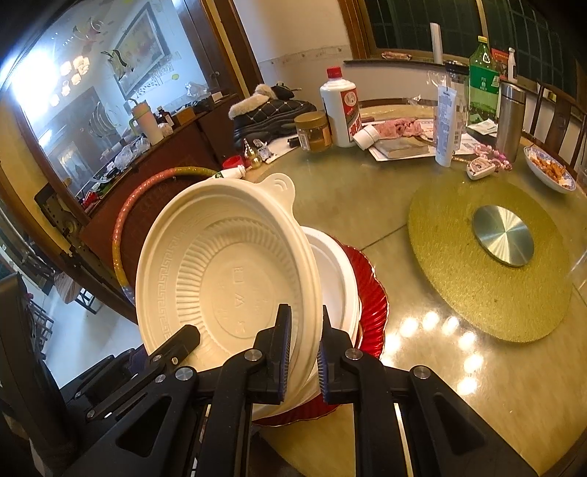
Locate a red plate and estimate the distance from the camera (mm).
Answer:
[374, 294], 192 mm

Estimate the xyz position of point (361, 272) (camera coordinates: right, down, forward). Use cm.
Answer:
(5.9, 1.9, 21.2)

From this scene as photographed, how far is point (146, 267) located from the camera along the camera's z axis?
0.145 metres

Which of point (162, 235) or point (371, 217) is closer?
point (162, 235)

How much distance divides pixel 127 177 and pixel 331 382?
3.951ft

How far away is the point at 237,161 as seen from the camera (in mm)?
521

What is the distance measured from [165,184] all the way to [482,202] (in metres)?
1.244

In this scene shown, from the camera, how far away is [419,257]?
0.263m

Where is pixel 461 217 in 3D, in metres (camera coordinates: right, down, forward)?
(0.248, -0.055, 0.279)

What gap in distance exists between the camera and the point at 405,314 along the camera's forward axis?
0.243 m

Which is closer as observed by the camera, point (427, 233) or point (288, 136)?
point (427, 233)

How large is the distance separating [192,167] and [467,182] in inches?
46.44

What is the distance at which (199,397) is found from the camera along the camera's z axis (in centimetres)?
6.4

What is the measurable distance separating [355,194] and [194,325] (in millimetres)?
332

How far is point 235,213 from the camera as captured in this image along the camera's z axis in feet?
0.468

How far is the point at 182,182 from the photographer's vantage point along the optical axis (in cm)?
104.5

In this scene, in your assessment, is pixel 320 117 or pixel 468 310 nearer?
pixel 468 310

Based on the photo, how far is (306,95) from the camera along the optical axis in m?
1.498

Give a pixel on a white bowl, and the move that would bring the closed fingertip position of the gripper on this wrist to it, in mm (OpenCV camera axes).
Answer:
(335, 272), offset (21, -24, 11)
